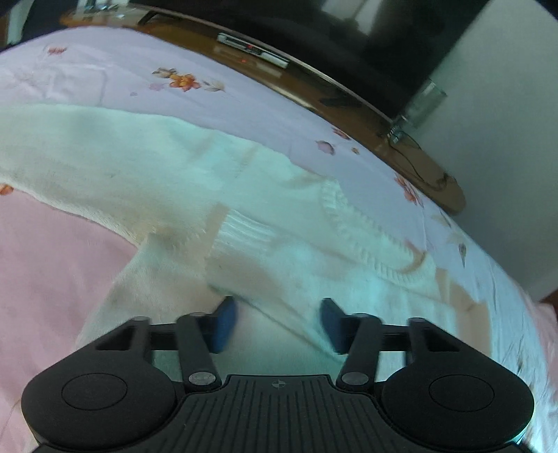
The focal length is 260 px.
**Question:** So how far away from us is the spot at (x=468, y=274) in this picture? No need to be exact.
**Answer:** 354 mm

**Question:** In terms of depth, which comes first from the camera: the spot at (x=475, y=107) or the spot at (x=470, y=159)?
**Answer:** The spot at (x=475, y=107)

**Question:** Along the viewing direction, how far away is the spot at (x=345, y=26)? No need to be exact.
**Answer:** 568 mm

**Question:** How far away from the viewer does the spot at (x=129, y=192) sit? No need to be exact.
**Answer:** 163 mm

**Question:** Depth estimate for the spot at (x=308, y=160), please. No need to be exact.
**Answer:** 300 mm

**Question:** How far away from the viewer does the spot at (x=212, y=58) sit? No need to be exact.
**Answer:** 641 mm

**Question:** If I drew a straight line from the spot at (x=129, y=192) to the spot at (x=212, y=58), how long would it be? No need to be exact.
**Answer:** 721 mm

